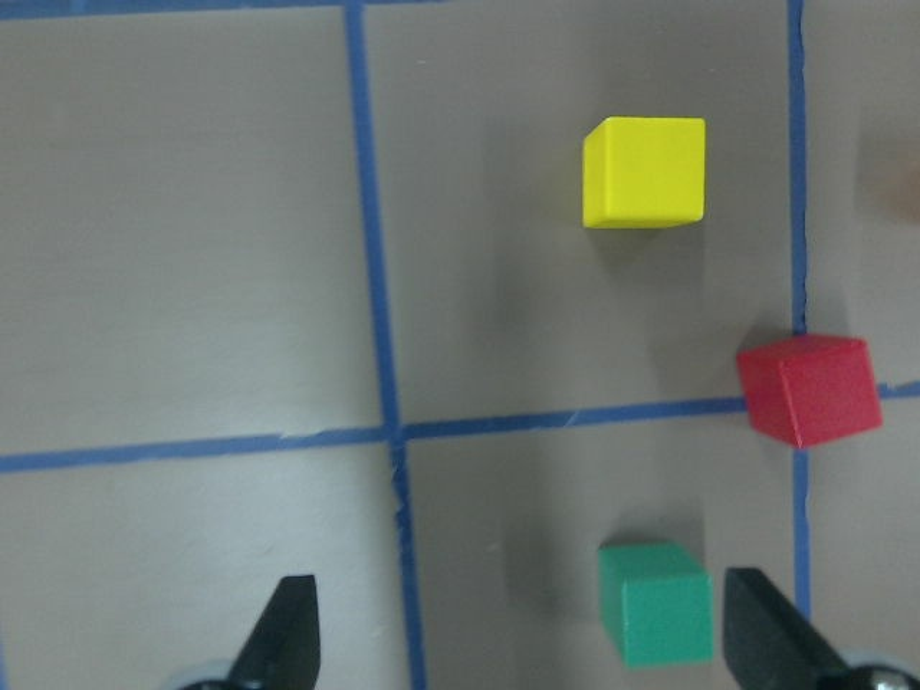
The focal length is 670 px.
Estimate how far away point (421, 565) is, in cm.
38.9
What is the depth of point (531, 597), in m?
0.40
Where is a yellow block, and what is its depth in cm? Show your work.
Location: (643, 161)
Edge pixels: (584, 172), (703, 172)
Span in pixels = 703 − 584 = 119 px
True span ≈ 6.0 cm
Distance from the camera = focal length × true span ÷ span in pixels = 670 × 6.0 ÷ 119 = 33.8 cm
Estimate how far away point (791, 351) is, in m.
0.36
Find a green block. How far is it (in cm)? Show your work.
Location: (656, 590)
Edge pixels: (601, 607), (710, 601)
Span in pixels = √((710 − 601)² + (607 − 601)²) = 109 px
True span ≈ 6.1 cm
Distance from the camera = focal length × true span ÷ span in pixels = 670 × 6.1 ÷ 109 = 37.5 cm
